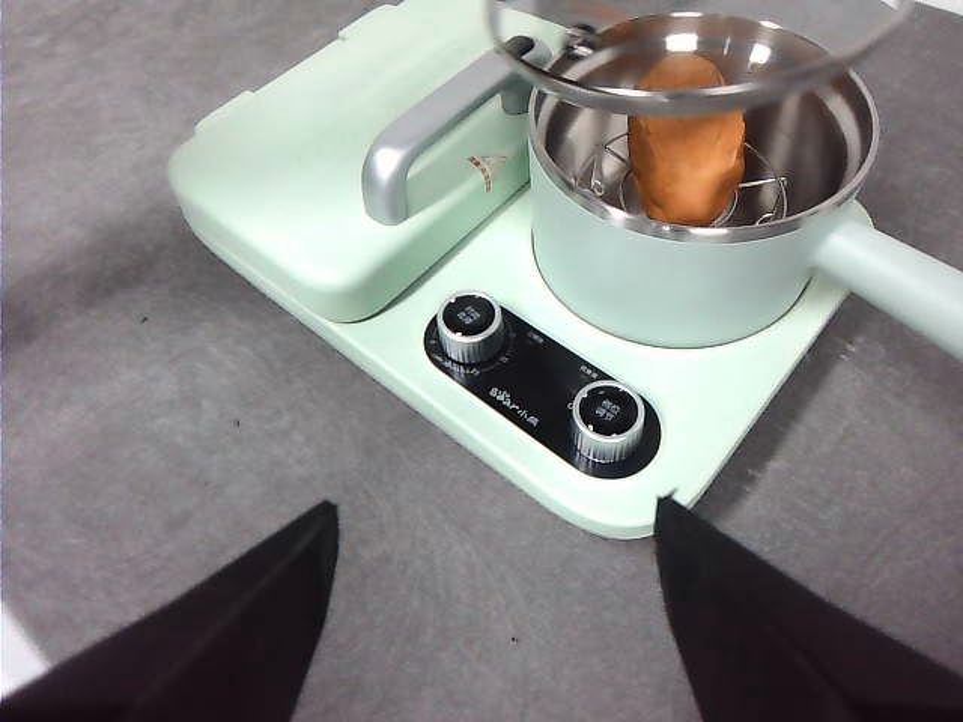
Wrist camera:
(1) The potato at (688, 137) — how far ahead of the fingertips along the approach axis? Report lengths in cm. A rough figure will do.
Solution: Roughly 22 centimetres ahead of the tips.
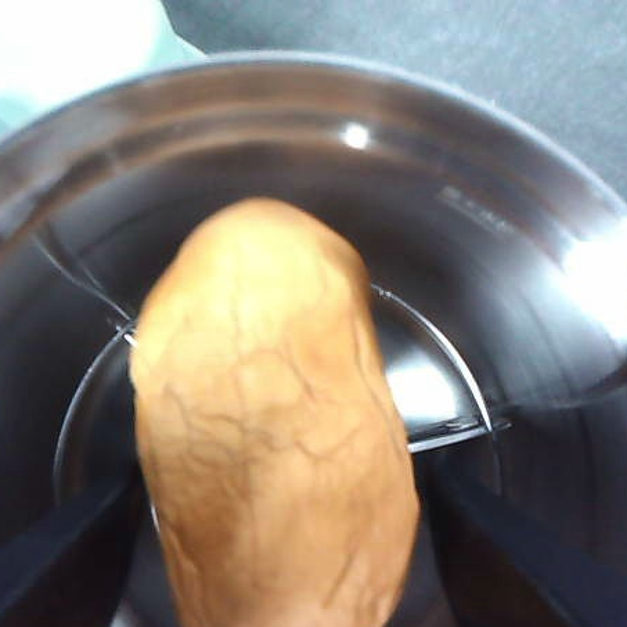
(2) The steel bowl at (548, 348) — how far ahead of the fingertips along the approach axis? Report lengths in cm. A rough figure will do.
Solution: Roughly 1 centimetre ahead of the tips.
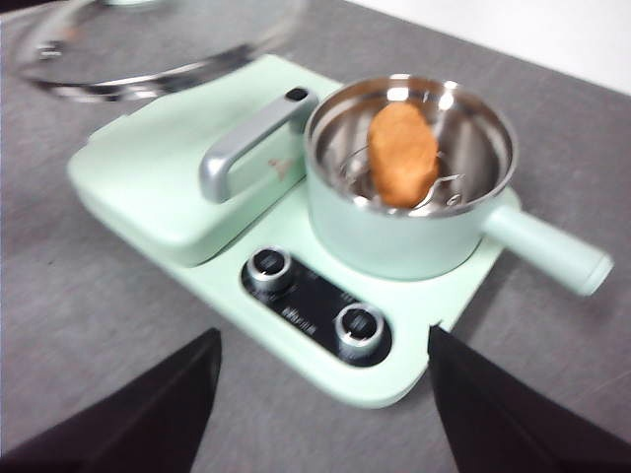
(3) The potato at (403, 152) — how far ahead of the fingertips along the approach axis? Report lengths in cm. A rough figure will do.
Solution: Roughly 23 centimetres ahead of the tips.
